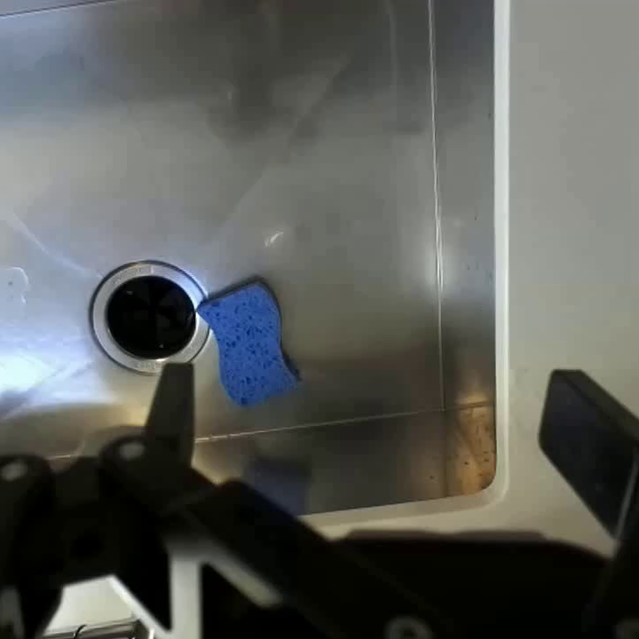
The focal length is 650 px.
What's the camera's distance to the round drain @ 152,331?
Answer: Around 0.649 metres.
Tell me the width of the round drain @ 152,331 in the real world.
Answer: Around 0.103 metres.
